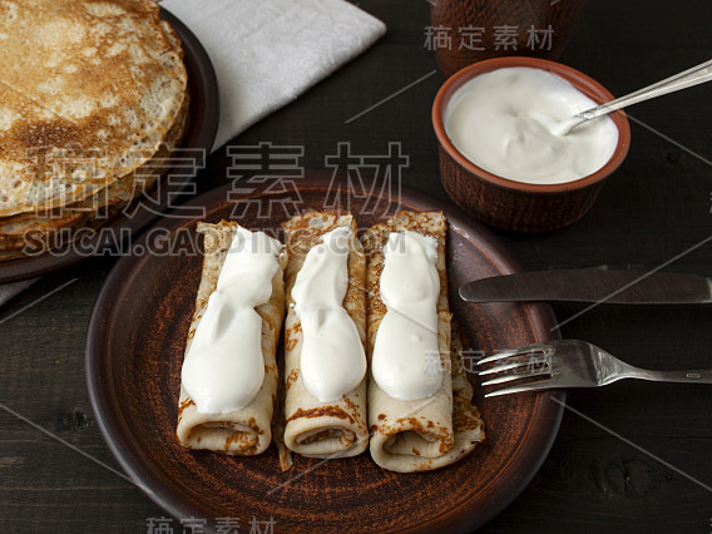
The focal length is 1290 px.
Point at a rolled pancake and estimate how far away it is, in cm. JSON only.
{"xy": [450, 403], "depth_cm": 63.0}
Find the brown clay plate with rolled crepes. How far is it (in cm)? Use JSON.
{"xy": [311, 485], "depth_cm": 62.8}
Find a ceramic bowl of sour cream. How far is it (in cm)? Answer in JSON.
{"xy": [524, 142], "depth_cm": 71.6}
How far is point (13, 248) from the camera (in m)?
0.71
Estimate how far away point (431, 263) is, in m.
0.68
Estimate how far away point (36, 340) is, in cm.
70.7
